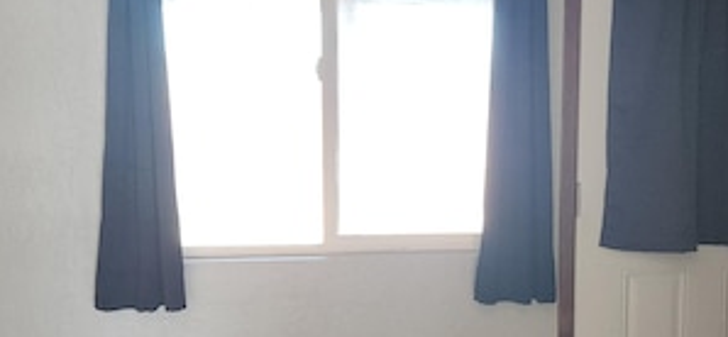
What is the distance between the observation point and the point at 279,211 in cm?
286

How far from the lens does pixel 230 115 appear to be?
9.27ft

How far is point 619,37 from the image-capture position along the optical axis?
287 centimetres

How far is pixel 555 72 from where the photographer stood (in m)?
2.87

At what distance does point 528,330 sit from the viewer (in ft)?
9.63

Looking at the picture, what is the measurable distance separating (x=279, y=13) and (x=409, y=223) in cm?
74

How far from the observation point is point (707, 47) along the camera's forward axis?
285cm

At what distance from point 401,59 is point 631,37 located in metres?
0.72

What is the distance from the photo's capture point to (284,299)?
9.41 ft

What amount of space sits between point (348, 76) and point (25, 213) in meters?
1.00

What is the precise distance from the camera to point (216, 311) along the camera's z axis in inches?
113

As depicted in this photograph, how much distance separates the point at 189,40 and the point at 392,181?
72cm

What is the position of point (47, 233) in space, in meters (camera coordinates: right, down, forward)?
(-0.89, 0.19, 2.80)

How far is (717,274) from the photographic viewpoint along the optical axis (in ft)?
9.71

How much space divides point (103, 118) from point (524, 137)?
1216 millimetres

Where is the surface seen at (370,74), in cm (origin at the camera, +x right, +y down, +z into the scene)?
(2, -28, 285)

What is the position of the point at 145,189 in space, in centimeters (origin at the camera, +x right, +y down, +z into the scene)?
(-60, 6, 272)

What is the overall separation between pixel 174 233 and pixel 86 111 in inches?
16.7
